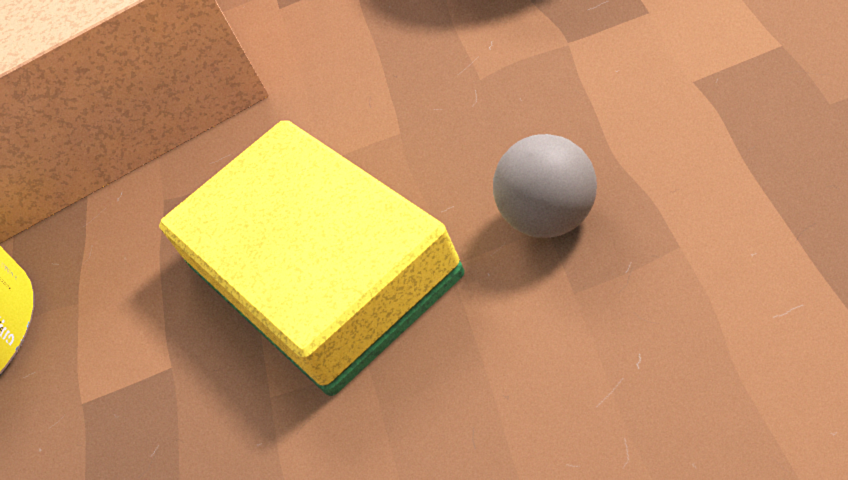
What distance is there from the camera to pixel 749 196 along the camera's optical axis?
35.7 cm

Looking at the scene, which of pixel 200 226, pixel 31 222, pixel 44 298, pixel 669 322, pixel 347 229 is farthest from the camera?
pixel 31 222

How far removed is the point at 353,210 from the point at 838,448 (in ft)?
0.58

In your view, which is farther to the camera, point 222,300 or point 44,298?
point 44,298

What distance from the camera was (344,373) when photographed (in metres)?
0.35

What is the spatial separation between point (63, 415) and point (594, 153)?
22.1 cm

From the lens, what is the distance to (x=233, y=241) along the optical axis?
380 millimetres

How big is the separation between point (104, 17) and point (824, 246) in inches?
11.28

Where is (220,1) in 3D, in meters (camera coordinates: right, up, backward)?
(-0.105, 0.123, -0.539)

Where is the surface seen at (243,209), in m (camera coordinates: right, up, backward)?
(-0.067, 0.011, -0.390)

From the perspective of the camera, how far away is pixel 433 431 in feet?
1.10

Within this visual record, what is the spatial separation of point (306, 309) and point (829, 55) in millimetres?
213

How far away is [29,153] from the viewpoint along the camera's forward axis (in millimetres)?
444

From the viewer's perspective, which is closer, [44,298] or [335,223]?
[335,223]

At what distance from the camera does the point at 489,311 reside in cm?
36.0

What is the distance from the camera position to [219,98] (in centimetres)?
46.5

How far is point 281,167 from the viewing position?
0.40 metres
